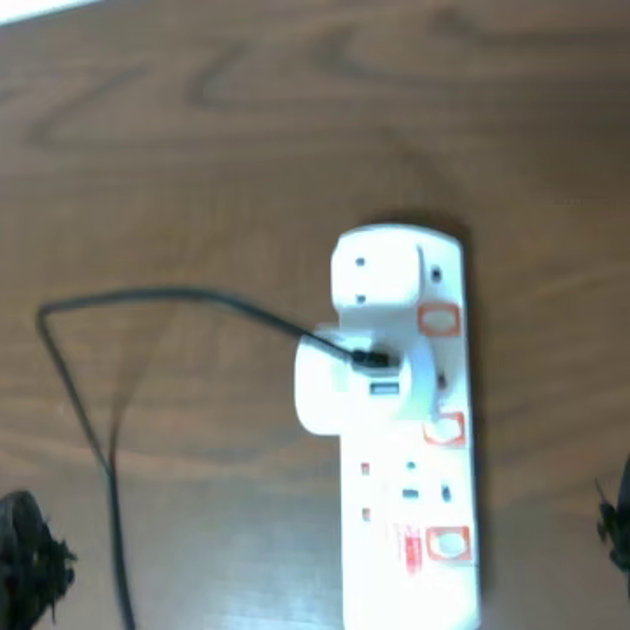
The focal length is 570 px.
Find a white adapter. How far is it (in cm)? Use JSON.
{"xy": [394, 410], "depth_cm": 26.0}
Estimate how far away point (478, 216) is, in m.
0.317
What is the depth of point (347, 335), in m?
0.272
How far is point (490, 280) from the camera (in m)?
0.311
